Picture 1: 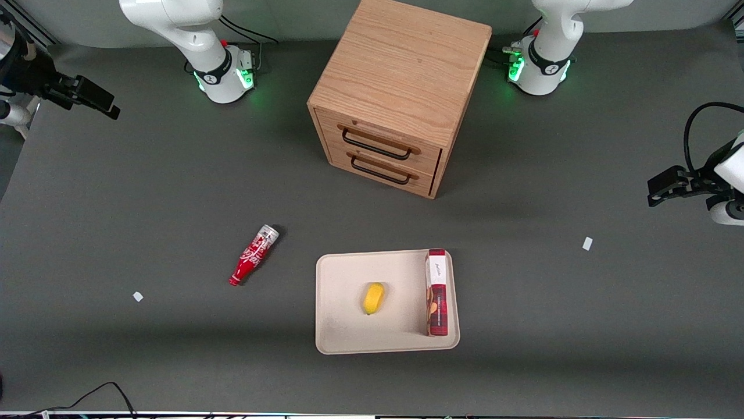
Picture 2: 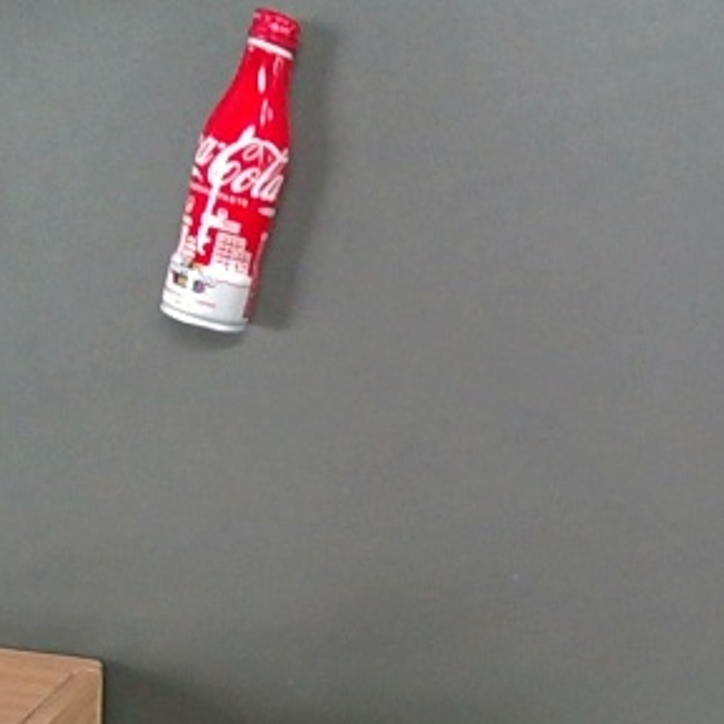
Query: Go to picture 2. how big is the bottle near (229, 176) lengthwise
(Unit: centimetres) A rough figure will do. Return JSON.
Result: {"value_cm": 19}
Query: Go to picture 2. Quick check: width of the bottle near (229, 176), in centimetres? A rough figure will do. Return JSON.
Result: {"value_cm": 5}
